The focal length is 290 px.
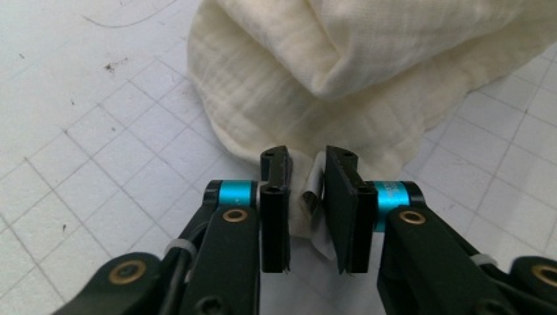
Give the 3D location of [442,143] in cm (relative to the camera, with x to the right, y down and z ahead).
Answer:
(7.1, -0.6, 12.4)

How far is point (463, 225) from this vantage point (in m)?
0.108

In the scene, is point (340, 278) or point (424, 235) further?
point (340, 278)

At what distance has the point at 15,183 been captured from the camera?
0.126 metres

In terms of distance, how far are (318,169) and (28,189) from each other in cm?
12.7

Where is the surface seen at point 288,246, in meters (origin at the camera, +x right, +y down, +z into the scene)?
(0.003, 0.025, 0.081)

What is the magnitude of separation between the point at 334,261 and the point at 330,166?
3.9 centimetres

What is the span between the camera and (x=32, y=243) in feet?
0.371

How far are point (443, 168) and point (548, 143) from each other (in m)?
0.048

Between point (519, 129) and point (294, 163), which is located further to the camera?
point (519, 129)

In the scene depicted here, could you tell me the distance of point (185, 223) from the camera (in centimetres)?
11.3

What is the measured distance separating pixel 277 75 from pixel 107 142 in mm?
88

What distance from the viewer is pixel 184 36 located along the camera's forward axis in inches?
6.52

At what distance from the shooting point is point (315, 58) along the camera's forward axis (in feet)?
0.306

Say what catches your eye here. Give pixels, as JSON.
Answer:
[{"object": "cloth", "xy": [342, 72]}]

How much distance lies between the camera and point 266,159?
0.086 metres

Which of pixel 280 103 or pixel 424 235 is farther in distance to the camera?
pixel 280 103

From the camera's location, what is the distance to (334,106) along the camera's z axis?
9.8cm
